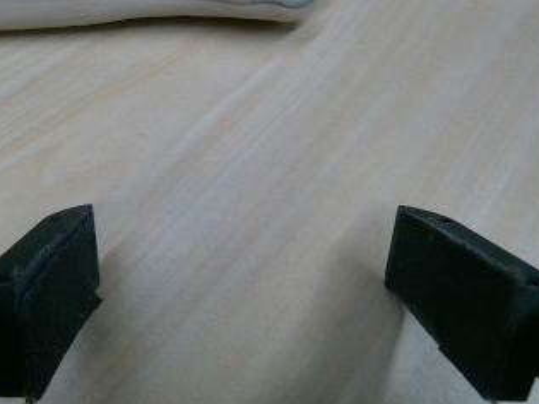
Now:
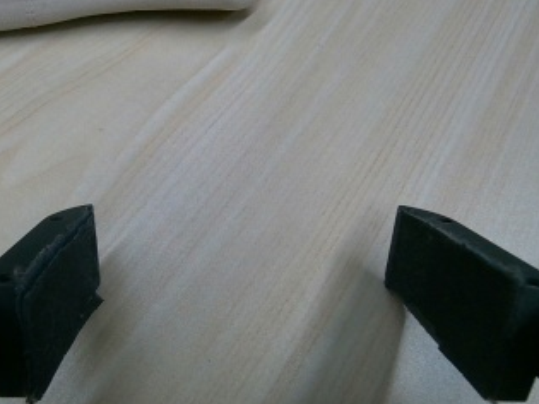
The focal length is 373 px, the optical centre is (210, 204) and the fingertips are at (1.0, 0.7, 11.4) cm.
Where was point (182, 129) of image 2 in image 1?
[224, 140]
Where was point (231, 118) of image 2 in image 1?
[274, 133]
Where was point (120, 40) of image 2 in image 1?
[166, 44]
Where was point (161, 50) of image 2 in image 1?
[207, 57]
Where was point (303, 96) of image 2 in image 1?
[350, 115]
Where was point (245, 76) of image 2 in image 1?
[291, 90]
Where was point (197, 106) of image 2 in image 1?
[240, 118]
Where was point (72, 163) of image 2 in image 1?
[112, 166]
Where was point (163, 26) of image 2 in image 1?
[210, 33]
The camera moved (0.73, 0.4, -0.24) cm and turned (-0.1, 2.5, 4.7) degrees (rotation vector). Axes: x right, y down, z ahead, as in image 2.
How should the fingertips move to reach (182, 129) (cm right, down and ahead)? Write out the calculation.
Match in image 1: (224, 140)
Lens distortion: small
With the camera's turn undone = (224, 140) rotated by (0.1, -2.5, -4.7) degrees = (202, 139)
Disparity in x = 202 - 182 = 20 px
Pixels from centre = 202 - 210 = -8 px
Depth = (focal length * move right - pixels from centre * move ahead) / disparity = (373 * 0.73 - (-8) * (-0.24)) / 20 = (272.29 - 1.92) / 20 = 270.37 / 20 = 13.5 cm
Right of the camera = (x - centre x) * depth / focal length = (182 - 210) * 13.5 / 373 = -1.0 cm
Down from the camera = (y - centre y) * depth / focal length = (129 - 204) * 13.5 / 373 = -2.7 cm
From the fingertips = (right, down, depth) - fingertips = (-1.0, -2.7, 13.5) - (1.0, 0.7, 11.4) = (-2.0, -3.4, 2.1) cm
Between the fingers? no
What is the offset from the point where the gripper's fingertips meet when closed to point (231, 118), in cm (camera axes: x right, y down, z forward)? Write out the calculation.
Match in image 1: (274, 133)
Lens distortion: small
With the camera's turn undone = (274, 133) rotated by (0.1, -2.5, -4.7) degrees = (251, 128)
Disparity in x = 251 - 231 = 20 px
Pixels from centre = 251 - 210 = 41 px
Depth = (focal length * move right - pixels from centre * move ahead) / disparity = (373 * 0.73 - 41 * (-0.24)) / 20 = (272.29 - (-9.84)) / 20 = 282.13 / 20 = 14.1 cm
Right of the camera = (x - centre x) * depth / focal length = (231 - 210) * 14.1 / 373 = 0.8 cm
Down from the camera = (y - centre y) * depth / focal length = (118 - 204) * 14.1 / 373 = -3.3 cm
From the fingertips = (right, down, depth) - fingertips = (0.8, -3.3, 14.1) - (1.0, 0.7, 11.4) = (-0.2, -4.0, 2.7) cm
Between the fingers? no
